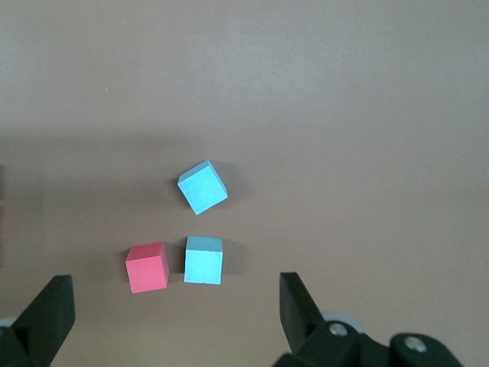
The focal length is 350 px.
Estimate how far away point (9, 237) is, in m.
0.637
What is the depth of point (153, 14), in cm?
57.5
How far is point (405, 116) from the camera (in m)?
0.599
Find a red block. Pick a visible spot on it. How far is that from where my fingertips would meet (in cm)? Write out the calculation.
Where the fingertips would meet: at (177, 278), depth ≈ 16.4 cm
Red block: at (147, 264), depth ≈ 58.3 cm
Forward = object depth − fingertip depth = 58.3 − 16.4 = 41.9 cm
Right of the fingertips ≈ -7.8 cm
Down from the fingertips ≈ 13.0 cm
Distance = √(forward² + right² + down²) = √(41.9² + (-7.8)² + 13.0²) = 44.6 cm
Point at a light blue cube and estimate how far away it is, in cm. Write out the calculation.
Position in the image: (201, 185)
Edges: (185, 197), (219, 177)
Apparent size = √((219 − 185)² + (197 − 177)²) = 39 px
Physical size ≈ 6.3 cm
Depth = focal length × physical size ÷ apparent size = 350 × 6.3 ÷ 39 = 56.5 cm
